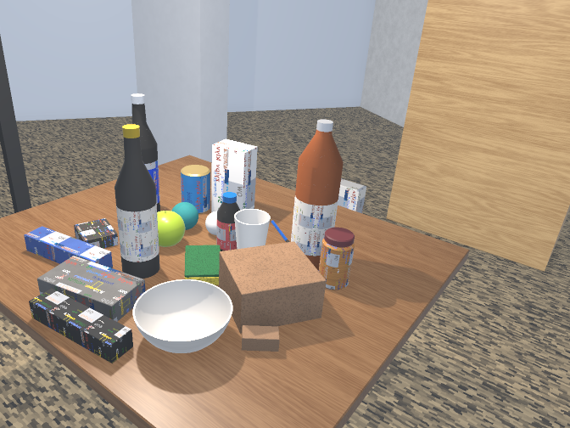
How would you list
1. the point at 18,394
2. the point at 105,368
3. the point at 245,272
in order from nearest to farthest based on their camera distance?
1. the point at 105,368
2. the point at 245,272
3. the point at 18,394

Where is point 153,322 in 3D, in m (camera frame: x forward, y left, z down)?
(0.793, 0.225, 0.185)

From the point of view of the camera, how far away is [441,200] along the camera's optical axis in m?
2.491

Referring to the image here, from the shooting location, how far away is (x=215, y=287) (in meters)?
0.825

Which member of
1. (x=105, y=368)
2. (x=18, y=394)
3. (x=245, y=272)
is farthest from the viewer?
(x=18, y=394)

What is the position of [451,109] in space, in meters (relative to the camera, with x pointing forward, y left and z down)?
(2.313, -0.791, -0.499)

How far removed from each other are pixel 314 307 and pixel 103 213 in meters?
0.623

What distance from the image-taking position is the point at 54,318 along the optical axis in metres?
0.760

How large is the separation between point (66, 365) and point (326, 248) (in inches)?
19.62

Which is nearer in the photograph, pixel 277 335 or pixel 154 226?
pixel 277 335

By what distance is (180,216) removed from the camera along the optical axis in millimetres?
1040

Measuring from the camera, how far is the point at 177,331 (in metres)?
0.796

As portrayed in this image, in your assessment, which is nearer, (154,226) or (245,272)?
(245,272)

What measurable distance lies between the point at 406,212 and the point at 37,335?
215.2 cm

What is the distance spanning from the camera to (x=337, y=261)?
0.914m

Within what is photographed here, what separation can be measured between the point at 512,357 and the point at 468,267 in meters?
0.597

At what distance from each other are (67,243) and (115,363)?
342mm

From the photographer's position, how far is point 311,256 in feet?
3.234

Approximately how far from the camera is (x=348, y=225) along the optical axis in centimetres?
120.9

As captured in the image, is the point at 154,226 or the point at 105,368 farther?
the point at 154,226

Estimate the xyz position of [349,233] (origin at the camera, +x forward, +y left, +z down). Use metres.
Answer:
(0.925, -0.123, 0.039)

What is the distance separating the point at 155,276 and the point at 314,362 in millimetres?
372

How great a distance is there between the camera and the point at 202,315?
0.829 meters
